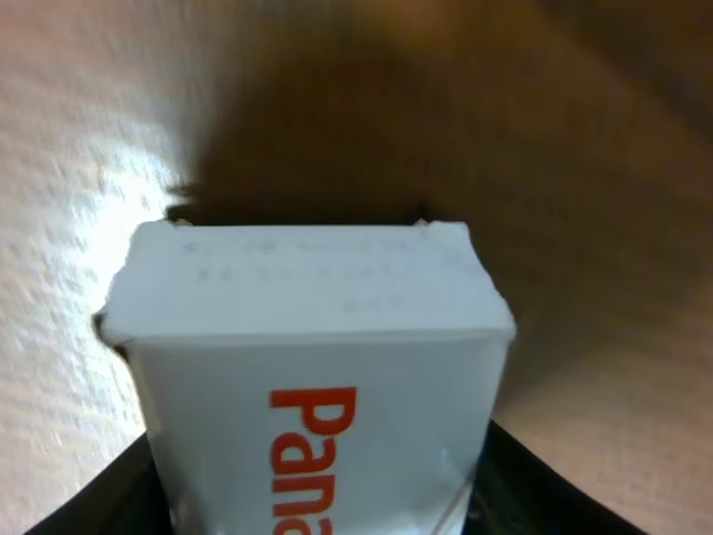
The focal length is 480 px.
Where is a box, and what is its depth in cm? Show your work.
Pixel: (314, 339)
Opposite edges: (134, 378), (499, 379)
Apparent size = √((499 - 134)² + (379 - 378)²) = 365 px
Physical size ≈ 4.7 cm
Distance = focal length × physical size / apparent size = 480 × 4.7 / 365 = 6.2 cm
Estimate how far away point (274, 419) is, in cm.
6.2
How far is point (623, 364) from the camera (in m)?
0.086
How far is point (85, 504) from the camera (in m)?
0.059
